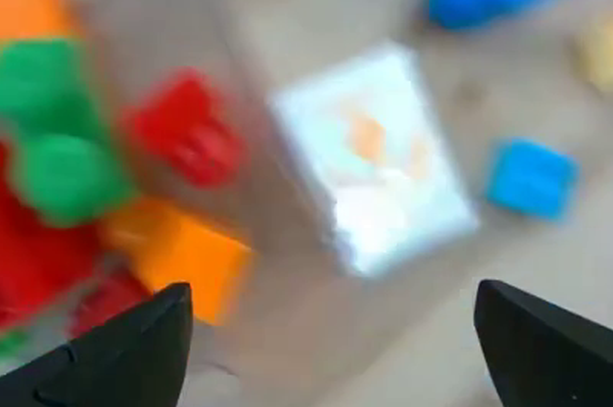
If the green block at (71, 181) were picked up and set down at the small blue plastic block at (535, 173), it would have traveled across the image to the right.
toward the small blue plastic block at (535, 173), the camera-relative depth direction for the green block at (71, 181): farther
